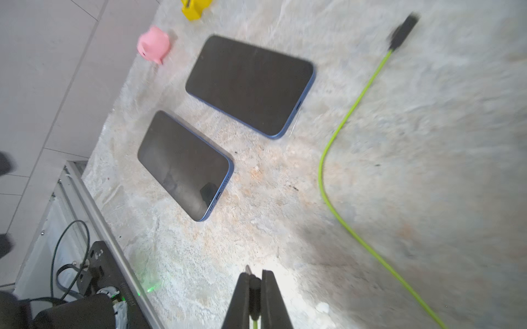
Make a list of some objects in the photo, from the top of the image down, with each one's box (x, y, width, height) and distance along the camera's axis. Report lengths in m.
pink pig figurine: [137, 25, 33, 39], 0.262 m
blue smartphone: [186, 35, 129, 104], 0.179 m
blue smartphone: [138, 111, 96, 110], 0.202 m

